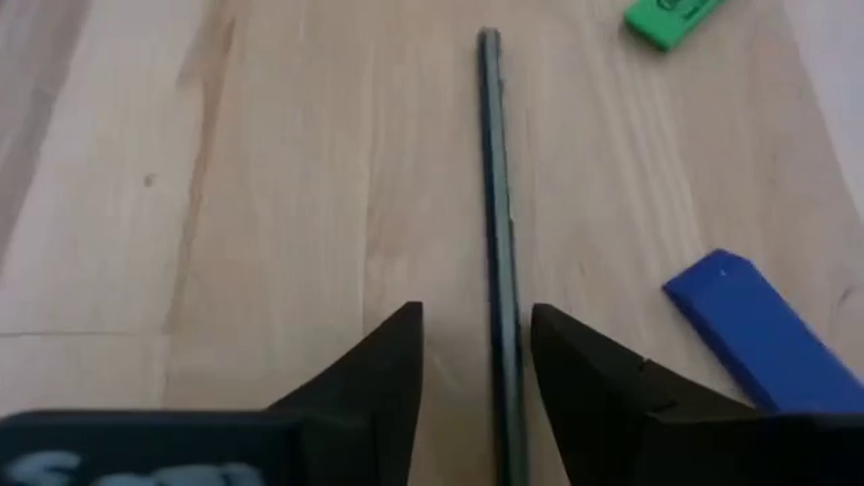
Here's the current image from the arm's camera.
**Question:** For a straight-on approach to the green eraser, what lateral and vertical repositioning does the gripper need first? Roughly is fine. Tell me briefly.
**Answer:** 6 cm right and 7 cm up in the gripper's frame.

